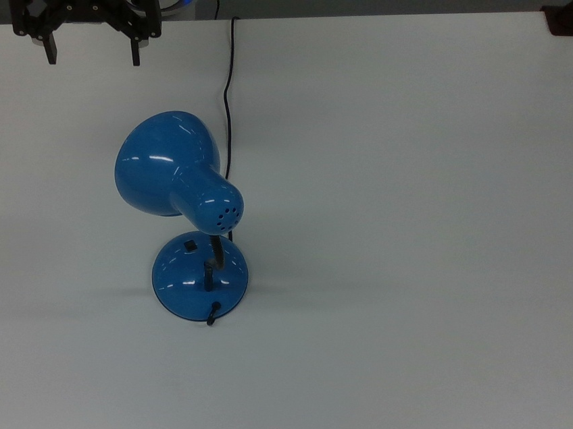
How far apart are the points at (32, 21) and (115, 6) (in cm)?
9.6
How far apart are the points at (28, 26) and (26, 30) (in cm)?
0.5
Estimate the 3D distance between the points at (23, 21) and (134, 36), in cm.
11.3
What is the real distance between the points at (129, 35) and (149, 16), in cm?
3.4
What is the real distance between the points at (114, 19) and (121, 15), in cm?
1.8
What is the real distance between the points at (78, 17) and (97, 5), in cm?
3.3
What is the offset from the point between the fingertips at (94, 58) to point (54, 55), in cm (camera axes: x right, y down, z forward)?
-4.3, -0.1, -0.6
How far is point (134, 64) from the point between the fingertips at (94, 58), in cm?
4.8
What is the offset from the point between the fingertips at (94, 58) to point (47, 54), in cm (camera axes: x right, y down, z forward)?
-4.7, 0.2, -2.0
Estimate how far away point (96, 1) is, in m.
0.586
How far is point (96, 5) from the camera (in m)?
0.584
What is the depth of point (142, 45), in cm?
64.9
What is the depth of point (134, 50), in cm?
65.0
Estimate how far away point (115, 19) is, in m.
0.603
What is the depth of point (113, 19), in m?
0.603
